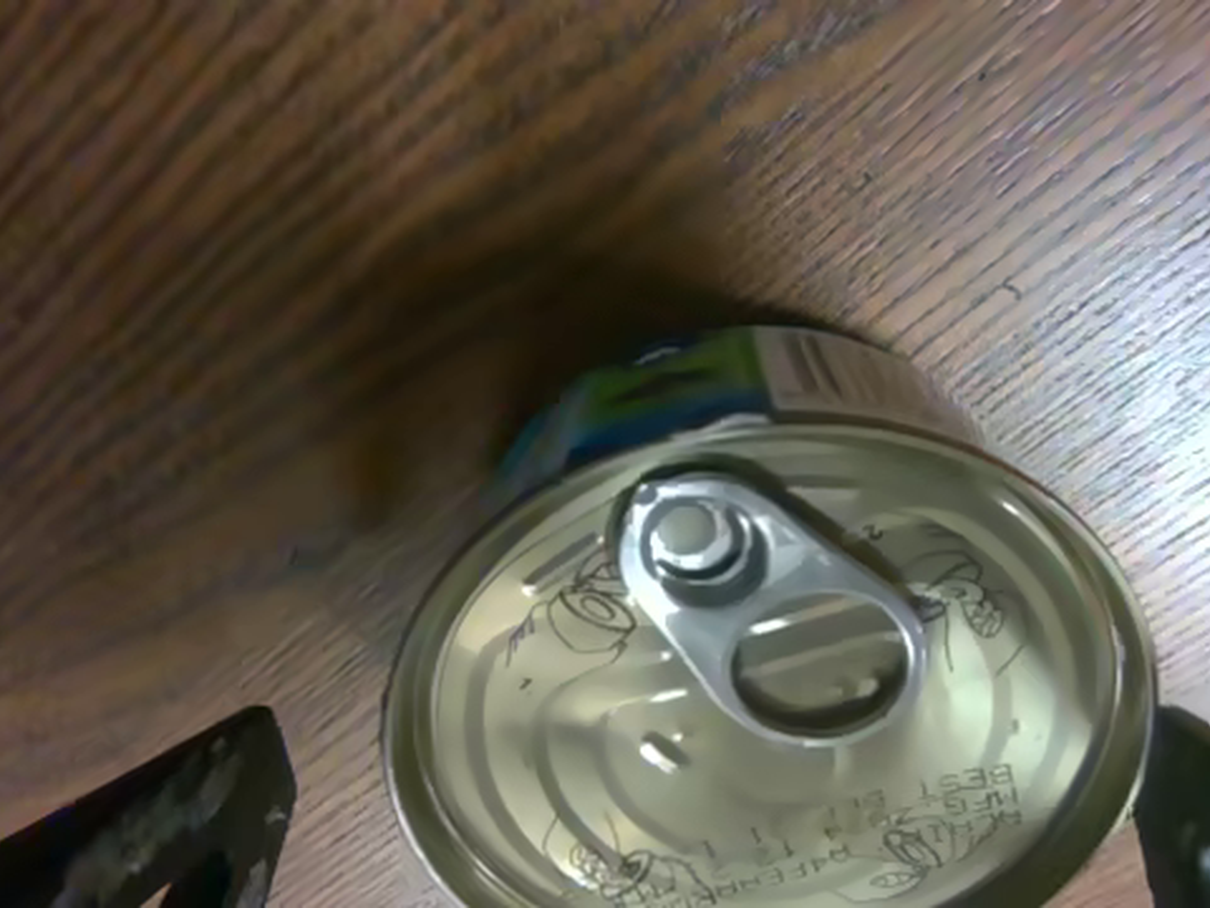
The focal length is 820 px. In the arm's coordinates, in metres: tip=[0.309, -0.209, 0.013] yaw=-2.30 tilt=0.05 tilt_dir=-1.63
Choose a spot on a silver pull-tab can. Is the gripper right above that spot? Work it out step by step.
Silver pull-tab can: pixel (765, 682)
Where the gripper would land: (717, 751)
Error right in the image ≈ 0.005 m
Error up in the image ≈ 0.017 m
Image right, in the arm's axes = (cos(yaw), sin(yaw)) = (cos(-2.30), sin(-2.30)) = (-0.666, -0.746)
Image up, in the arm's axes = (-sin(yaw), cos(yaw)) = (0.746, -0.666)
Move = error right × image right + error up × image up = 0.005 × (-0.666, -0.746) + 0.017 × (0.746, -0.666) = (0.009, -0.015) m
Target = tip + move = (0.309, -0.209) + (0.009, -0.015) = (0.318, -0.224) m
Distance to move = √(0.009² + (-0.015)²) = 0.017 m
Lined up (within 0.02 m)? 0.017 < 0.02, so yes
